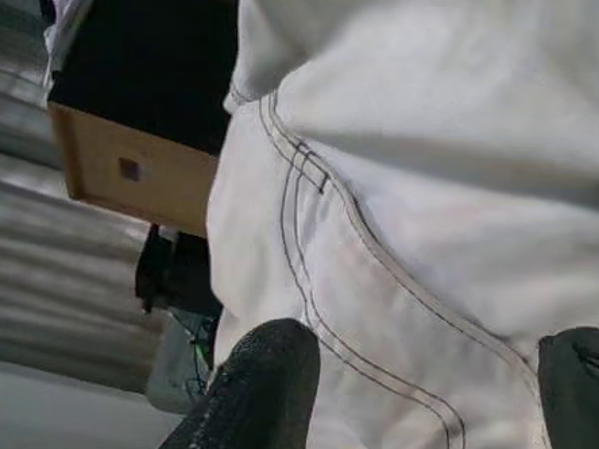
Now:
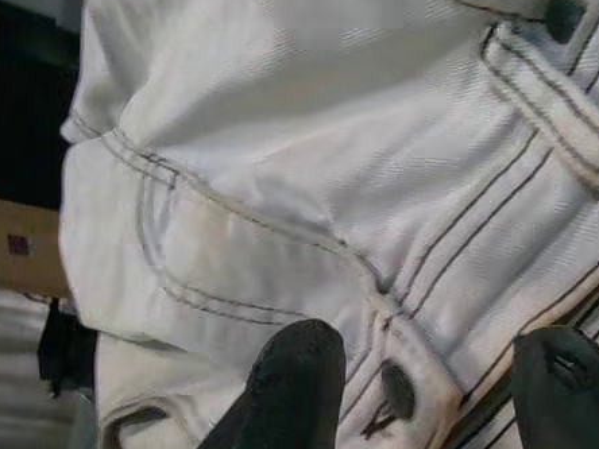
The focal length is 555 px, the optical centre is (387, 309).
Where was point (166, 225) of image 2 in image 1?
[311, 235]
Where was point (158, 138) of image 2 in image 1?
[320, 129]
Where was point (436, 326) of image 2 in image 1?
out of view
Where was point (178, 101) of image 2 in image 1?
[359, 96]
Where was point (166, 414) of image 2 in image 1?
out of view
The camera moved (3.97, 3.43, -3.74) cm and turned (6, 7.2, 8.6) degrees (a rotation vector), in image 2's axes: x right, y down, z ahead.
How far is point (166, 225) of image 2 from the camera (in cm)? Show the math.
Match in image 1: (311, 235)
Lens distortion: small
With the camera's turn undone = (311, 235) rotated by (-6, -7.2, -8.6) degrees = (233, 310)
Shift in y = 310 - 225 = 85 px
Pixels from centre = 310 - 309 = 1 px
Depth = (focal length × move down - pixels from centre × move ahead) / shift = (555 × 3.43 - 1 × (-3.74)) / 85 = (1903.65 - (-3.74)) / 85 = 1907.39 / 85 = 22.4 cm
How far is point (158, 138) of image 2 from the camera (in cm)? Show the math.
Match in image 1: (320, 129)
Lens distortion: small
With the camera's turn undone = (320, 129) rotated by (-6, -7.2, -8.6) degrees = (229, 205)
Shift in x = 229 - 158 = 71 px
Pixels from centre = 229 - 387 = -158 px
Depth = (focal length × move right - pixels from centre × move ahead) / shift = (555 × 3.97 - (-158) × (-3.74)) / 71 = (2203.35 - 590.92) / 71 = 1612.43 / 71 = 22.7 cm
